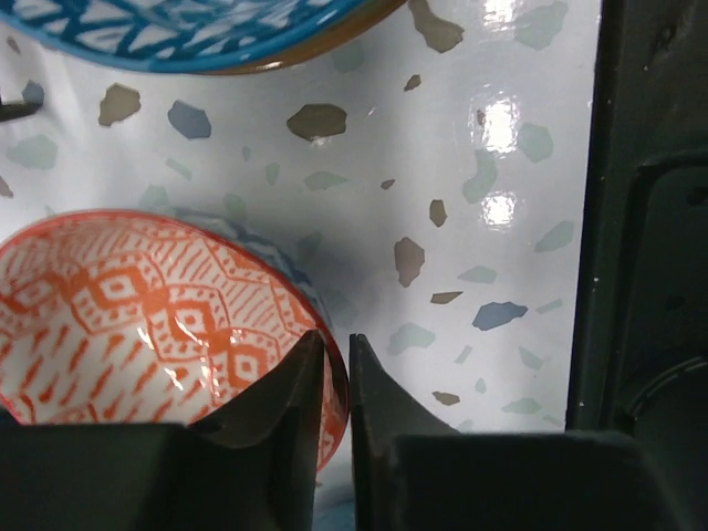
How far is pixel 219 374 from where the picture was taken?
0.575 ft

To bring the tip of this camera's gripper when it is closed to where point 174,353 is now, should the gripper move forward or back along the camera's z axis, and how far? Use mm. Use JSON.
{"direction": "forward", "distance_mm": 24}

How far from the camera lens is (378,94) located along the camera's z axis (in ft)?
0.454

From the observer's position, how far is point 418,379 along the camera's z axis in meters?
0.191

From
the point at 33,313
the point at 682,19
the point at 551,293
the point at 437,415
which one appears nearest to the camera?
the point at 682,19

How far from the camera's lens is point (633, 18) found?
0.399 ft

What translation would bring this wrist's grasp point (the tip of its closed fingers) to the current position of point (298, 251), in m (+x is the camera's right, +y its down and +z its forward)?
(-0.016, -0.031, 0.018)

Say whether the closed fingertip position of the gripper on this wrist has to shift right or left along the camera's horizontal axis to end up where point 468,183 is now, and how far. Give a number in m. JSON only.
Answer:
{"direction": "right", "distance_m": 0.045}

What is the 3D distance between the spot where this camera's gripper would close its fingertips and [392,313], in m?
0.035

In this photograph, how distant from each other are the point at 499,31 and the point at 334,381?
0.394 feet

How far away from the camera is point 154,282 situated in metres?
0.160

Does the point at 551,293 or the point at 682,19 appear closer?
the point at 682,19

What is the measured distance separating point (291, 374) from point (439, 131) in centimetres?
9.2

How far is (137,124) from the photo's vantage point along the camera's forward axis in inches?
5.88

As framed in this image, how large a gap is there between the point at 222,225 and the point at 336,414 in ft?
0.265

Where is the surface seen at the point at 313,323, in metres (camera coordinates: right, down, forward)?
(-0.017, 0.020, 0.158)

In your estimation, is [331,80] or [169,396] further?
[169,396]

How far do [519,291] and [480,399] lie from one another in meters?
0.057

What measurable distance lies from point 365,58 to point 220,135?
0.183ft

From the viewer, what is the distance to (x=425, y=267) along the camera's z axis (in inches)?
6.51

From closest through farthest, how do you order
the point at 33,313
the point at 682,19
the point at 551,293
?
the point at 682,19 < the point at 33,313 < the point at 551,293

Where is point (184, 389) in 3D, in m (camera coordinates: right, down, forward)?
(-0.072, 0.049, 0.174)

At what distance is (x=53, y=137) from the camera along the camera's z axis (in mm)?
154

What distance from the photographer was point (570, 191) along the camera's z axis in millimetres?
148

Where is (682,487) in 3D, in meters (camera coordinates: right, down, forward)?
(0.105, 0.071, 0.139)

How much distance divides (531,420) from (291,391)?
147mm

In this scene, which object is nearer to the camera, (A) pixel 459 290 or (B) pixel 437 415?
(A) pixel 459 290
